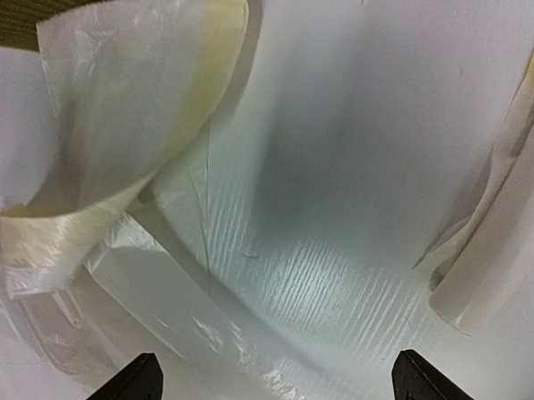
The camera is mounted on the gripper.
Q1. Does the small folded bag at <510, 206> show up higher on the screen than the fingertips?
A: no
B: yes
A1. B

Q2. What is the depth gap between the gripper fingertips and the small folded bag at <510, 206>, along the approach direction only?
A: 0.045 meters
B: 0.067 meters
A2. B

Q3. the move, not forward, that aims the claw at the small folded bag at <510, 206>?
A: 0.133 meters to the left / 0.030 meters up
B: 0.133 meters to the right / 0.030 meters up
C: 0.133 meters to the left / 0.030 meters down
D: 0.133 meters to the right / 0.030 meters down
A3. B

